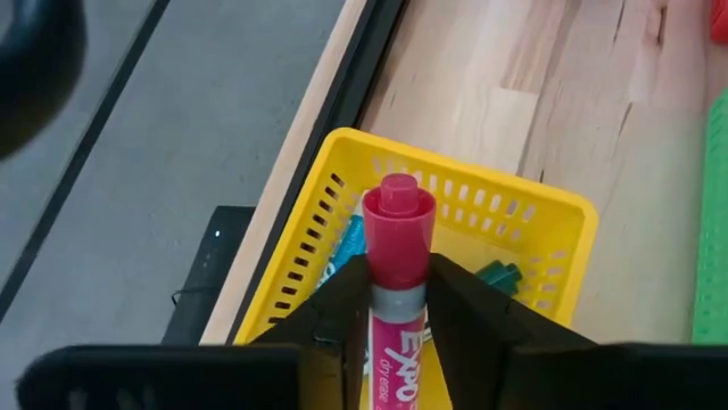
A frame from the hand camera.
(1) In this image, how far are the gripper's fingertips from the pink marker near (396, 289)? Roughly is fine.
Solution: about 1 centimetre
